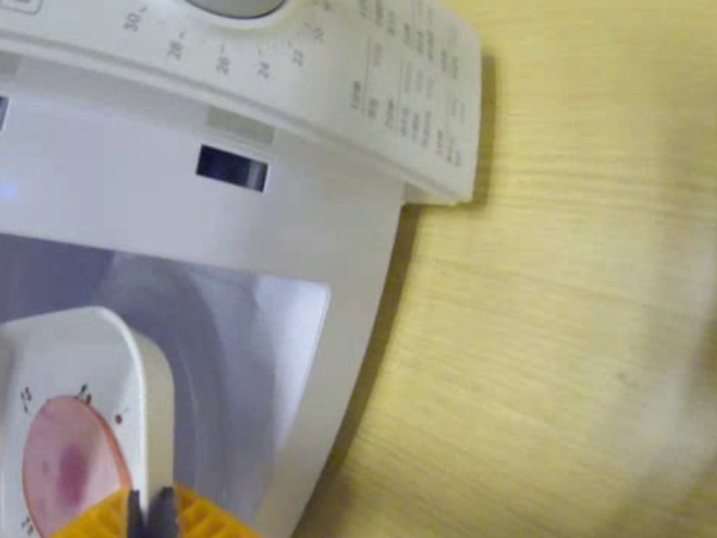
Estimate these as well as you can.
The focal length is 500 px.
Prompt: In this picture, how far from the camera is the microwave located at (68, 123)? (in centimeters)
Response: 9.8cm

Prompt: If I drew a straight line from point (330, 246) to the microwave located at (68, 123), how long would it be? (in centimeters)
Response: 9.9cm

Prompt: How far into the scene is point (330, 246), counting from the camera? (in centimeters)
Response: 17.3cm

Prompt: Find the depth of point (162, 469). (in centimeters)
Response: 12.6cm

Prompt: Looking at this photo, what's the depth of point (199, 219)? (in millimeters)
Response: 133mm

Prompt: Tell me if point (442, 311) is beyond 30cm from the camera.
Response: No

